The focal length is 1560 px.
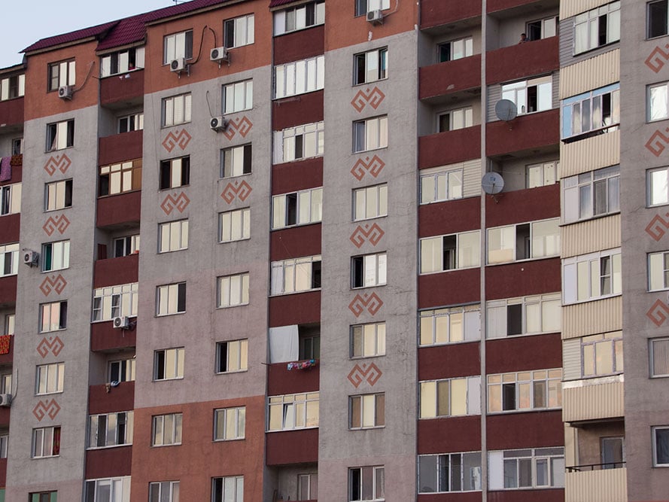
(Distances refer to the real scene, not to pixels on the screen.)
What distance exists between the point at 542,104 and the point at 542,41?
2.20 m

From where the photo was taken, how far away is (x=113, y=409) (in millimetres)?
61402

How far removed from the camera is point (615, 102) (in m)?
51.0

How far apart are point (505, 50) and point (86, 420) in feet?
72.1

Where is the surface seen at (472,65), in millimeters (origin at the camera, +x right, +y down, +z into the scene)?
(4967, -6641, 56115)

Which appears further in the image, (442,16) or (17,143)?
(17,143)

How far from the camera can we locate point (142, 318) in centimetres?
6156

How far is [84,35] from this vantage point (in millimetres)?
66395

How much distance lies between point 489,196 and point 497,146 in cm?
177

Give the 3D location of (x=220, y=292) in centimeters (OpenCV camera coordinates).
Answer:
(-436, 159, 6001)

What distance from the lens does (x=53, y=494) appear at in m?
61.8

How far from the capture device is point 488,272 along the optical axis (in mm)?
53897

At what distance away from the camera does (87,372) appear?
204 ft

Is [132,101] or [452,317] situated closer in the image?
[452,317]

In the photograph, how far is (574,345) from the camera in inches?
1986

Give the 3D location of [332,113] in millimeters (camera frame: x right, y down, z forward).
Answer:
(-85, -5182, 58844)

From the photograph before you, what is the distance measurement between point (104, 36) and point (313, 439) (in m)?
20.8

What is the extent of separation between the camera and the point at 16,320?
64.8m

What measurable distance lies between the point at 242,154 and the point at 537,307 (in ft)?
47.4

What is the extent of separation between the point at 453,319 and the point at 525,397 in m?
4.09
